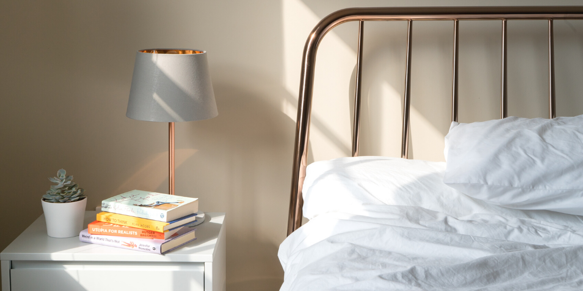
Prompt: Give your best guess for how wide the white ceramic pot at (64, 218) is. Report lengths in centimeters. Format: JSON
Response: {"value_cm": 8.5}

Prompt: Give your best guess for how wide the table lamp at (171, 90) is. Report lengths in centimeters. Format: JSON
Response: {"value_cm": 18.0}

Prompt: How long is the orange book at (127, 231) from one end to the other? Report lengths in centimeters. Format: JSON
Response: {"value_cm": 19.5}

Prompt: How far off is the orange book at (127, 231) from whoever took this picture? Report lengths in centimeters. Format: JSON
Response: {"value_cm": 124.1}

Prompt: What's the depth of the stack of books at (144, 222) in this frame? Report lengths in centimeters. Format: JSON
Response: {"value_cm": 123.3}

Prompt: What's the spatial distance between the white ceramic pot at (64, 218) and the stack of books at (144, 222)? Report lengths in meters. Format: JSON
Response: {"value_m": 0.191}

